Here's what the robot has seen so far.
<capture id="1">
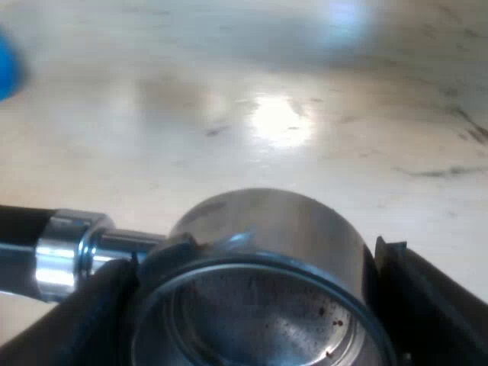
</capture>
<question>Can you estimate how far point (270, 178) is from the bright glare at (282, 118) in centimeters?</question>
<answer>3.5cm</answer>
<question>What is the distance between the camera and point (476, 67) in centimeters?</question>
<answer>20.4cm</answer>
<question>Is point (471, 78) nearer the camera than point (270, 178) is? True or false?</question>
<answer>True</answer>
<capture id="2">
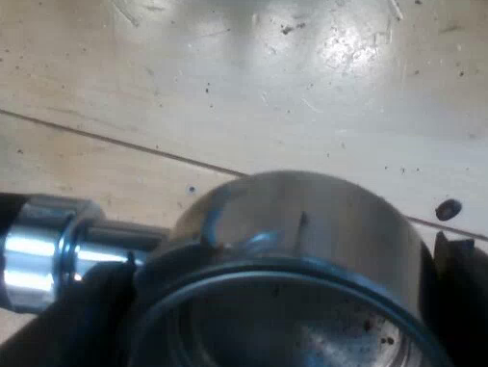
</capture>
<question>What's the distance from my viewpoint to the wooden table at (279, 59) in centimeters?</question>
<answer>28.2cm</answer>
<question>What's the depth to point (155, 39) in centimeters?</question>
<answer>30.6cm</answer>
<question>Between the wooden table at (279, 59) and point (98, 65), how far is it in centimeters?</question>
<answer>10.7cm</answer>
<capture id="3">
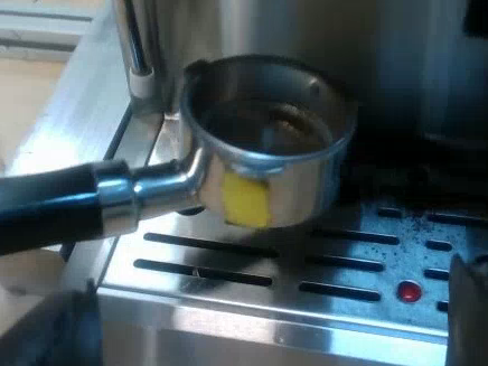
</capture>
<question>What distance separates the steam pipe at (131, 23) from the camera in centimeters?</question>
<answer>33.8cm</answer>
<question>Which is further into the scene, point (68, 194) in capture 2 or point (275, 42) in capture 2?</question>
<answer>Point (68, 194) in capture 2</answer>
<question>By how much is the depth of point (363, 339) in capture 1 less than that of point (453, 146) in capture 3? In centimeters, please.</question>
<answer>24.8cm</answer>
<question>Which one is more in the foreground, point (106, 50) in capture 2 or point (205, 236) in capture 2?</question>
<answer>Point (205, 236) in capture 2</answer>
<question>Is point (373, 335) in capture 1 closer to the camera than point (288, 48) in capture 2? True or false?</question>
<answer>True</answer>
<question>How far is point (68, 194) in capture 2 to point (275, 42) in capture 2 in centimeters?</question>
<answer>17.6cm</answer>
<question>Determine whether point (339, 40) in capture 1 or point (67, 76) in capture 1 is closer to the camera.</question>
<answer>Point (339, 40) in capture 1</answer>
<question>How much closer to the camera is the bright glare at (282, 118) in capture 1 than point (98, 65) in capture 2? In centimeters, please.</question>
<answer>8.8cm</answer>
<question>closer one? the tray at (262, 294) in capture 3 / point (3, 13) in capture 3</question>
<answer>The tray at (262, 294) in capture 3</answer>
